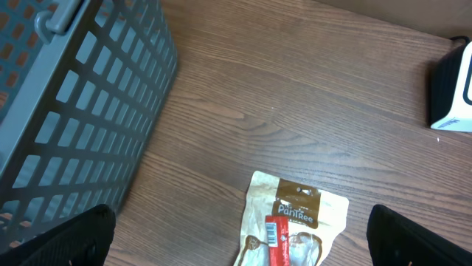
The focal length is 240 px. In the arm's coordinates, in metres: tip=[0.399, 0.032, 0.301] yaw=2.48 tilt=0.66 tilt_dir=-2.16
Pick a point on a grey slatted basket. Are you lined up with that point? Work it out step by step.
Grey slatted basket: at (77, 124)
Going straight down, the gripper lands at: (245, 192)
Offset right in the image ≈ -0.150 m
Offset up in the image ≈ 0.064 m
Image right, in the arm's axes = (cos(yaw), sin(yaw)) = (cos(2.48), sin(2.48)) = (-0.789, 0.614)
Image up, in the arm's axes = (-sin(yaw), cos(yaw)) = (-0.614, -0.789)
Move = offset right × image right + offset up × image up = -0.150 × (-0.789, 0.614) + 0.064 × (-0.614, -0.789) = (0.079, -0.143) m
Target = tip + move = (0.399, 0.032) + (0.079, -0.143) = (0.478, -0.111) m
Length of the move = √(0.079² + (-0.143)²) = 0.163 m
Lined up (within 0.02 m)? 0.163 ≥ 0.02, so no
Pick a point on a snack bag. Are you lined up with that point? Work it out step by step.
Snack bag: at (293, 217)
Going straight down, the gripper lands at: (245, 192)
Offset right in the image ≈ 0.072 m
Offset up in the image ≈ -0.034 m
Image right, in the arm's axes = (cos(yaw), sin(yaw)) = (cos(2.48), sin(2.48)) = (-0.789, 0.614)
Image up, in the arm's axes = (-sin(yaw), cos(yaw)) = (-0.614, -0.789)
Move = offset right × image right + offset up × image up = 0.072 × (-0.789, 0.614) + (-0.034) × (-0.614, -0.789) = (-0.036, 0.071) m
Target = tip + move = (0.399, 0.032) + (-0.036, 0.071) = (0.363, 0.103) m
Length of the move = √((-0.036)² + 0.071²) = 0.080 m
Lined up (within 0.02 m)? 0.080 ≥ 0.02, so no
